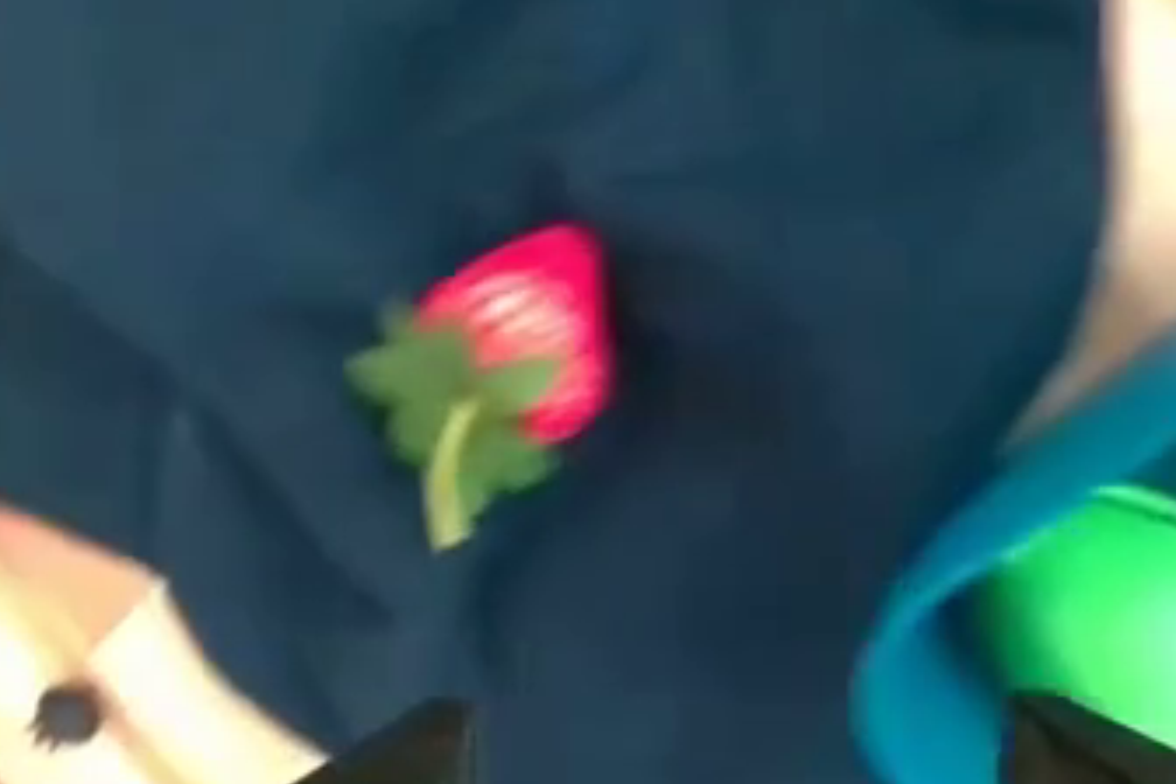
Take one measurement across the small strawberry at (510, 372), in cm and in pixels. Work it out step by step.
True span ≈ 4.2 cm
Edges: (395, 450), (605, 310)
Span in the image = sqrt((605 - 395)^2 + (450 - 310)^2) = 252 px
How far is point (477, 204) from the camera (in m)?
0.187
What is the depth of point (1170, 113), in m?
0.175
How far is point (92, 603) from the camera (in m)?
0.262
